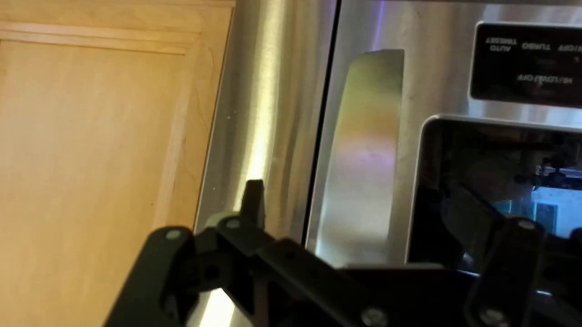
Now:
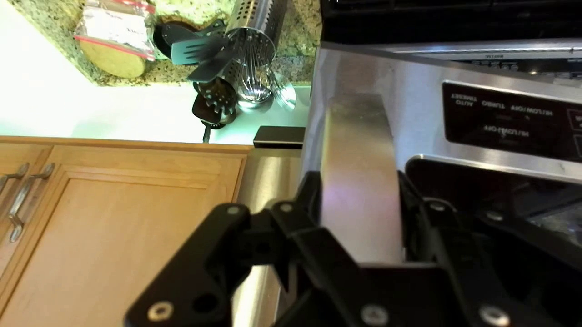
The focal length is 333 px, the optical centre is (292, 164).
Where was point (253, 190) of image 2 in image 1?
[250, 55]
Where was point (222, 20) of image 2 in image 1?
out of view
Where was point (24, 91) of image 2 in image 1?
out of view
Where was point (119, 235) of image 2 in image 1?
[78, 119]
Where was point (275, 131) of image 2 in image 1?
out of view
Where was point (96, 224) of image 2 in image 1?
[46, 104]
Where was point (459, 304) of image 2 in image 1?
on the gripper
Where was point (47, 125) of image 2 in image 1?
out of view
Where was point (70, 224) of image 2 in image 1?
[13, 103]
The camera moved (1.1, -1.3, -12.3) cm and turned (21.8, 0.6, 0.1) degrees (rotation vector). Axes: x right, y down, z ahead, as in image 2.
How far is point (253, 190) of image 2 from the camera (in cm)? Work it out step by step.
Same point in image 1: (250, 55)
Lens distortion: small
Without the rotation = (250, 55) rotated by (-21.8, -0.6, -0.1) degrees = (248, 185)
Shift in x = 248 − 253 = -5 px, too small to triangulate
Depth by eye ≈ 36.0 cm
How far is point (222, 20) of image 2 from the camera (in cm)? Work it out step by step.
Same point in image 1: out of view, so can't triangulate
Depth by eye ≈ 89.3 cm
